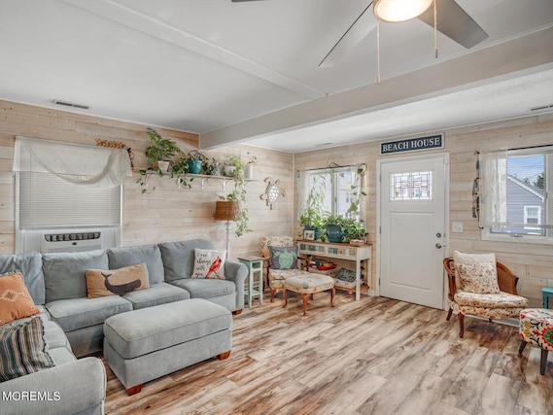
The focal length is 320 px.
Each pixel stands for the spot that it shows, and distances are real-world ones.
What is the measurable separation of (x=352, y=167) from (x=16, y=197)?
442cm

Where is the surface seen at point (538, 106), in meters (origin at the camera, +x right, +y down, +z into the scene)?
(2.68, -1.03, 3.31)

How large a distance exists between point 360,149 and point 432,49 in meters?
3.01

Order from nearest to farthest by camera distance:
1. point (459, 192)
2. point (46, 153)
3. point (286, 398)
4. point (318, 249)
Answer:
point (286, 398)
point (46, 153)
point (459, 192)
point (318, 249)

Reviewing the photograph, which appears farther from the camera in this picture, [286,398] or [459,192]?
[459,192]

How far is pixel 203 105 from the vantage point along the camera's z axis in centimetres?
340

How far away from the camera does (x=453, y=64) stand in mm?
2238

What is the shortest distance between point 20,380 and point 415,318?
3.93 meters

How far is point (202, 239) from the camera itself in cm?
451

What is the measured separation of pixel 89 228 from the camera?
3.74 m

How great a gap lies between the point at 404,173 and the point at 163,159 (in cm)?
342

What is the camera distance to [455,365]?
2.84m

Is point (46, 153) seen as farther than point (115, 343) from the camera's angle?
Yes

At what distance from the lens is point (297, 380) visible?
2.58 metres

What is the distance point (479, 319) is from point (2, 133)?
226 inches

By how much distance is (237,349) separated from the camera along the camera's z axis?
310cm

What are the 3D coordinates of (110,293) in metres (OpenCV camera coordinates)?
(-1.68, 0.87, 3.20)

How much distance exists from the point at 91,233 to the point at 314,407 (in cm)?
307

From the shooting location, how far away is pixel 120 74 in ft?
8.56

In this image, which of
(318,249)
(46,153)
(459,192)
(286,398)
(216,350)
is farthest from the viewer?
(318,249)

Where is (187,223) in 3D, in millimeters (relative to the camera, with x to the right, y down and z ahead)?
(-1285, 224, 4564)

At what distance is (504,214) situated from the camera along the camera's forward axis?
3786mm

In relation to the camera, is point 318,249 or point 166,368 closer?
point 166,368
